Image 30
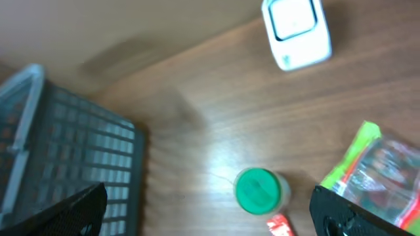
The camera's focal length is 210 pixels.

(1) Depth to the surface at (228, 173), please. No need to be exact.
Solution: Looks like 43 cm.
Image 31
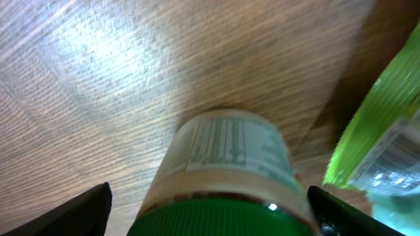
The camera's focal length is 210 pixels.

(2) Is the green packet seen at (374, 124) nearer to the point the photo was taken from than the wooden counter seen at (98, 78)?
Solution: yes
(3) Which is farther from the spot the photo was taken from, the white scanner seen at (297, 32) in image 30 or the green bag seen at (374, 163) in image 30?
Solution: The white scanner.
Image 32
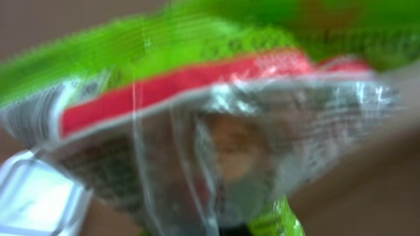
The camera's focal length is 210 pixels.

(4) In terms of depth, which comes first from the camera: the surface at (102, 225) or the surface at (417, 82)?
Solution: It's the surface at (102, 225).
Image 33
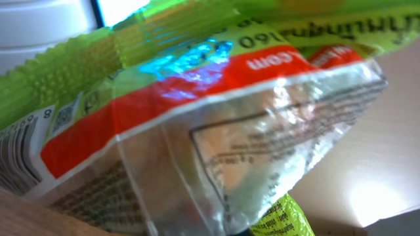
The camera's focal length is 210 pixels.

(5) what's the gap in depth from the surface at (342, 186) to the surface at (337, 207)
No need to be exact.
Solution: Something like 10 cm.
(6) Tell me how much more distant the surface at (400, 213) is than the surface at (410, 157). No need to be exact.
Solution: Around 26 cm, I think.
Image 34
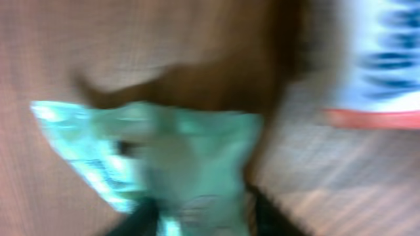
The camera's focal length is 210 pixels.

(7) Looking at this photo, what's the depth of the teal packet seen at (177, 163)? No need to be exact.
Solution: About 8 cm.
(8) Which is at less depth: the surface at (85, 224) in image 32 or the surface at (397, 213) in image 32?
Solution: It looks like the surface at (85, 224) in image 32 is nearer.
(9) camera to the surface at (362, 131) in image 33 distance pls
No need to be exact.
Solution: 33 cm, roughly.
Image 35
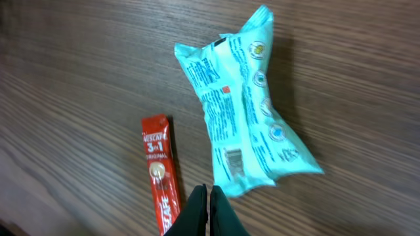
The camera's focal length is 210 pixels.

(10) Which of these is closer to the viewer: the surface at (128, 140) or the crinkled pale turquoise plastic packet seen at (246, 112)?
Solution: The nearer one is the crinkled pale turquoise plastic packet seen at (246, 112).
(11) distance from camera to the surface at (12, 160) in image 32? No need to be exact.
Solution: Depth: 25 cm.
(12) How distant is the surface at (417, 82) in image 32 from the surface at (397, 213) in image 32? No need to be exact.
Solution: Around 38 cm, point to point.
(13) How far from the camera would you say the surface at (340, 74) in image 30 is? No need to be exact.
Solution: Maybe 37 cm.
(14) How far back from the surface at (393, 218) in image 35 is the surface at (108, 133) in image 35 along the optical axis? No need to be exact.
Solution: by 9 cm
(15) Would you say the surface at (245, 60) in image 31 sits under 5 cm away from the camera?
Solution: no
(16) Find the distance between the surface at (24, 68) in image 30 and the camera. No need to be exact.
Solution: Its depth is about 68 cm.
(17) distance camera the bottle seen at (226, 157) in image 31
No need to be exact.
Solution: The depth is 8 cm.
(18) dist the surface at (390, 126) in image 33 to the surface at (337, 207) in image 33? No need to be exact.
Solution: Estimated: 35 cm.
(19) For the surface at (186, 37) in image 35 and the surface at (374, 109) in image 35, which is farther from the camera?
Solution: The more distant is the surface at (186, 37) in image 35.
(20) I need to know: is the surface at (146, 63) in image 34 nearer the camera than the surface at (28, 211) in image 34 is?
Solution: yes
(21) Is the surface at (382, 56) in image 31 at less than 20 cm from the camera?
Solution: yes
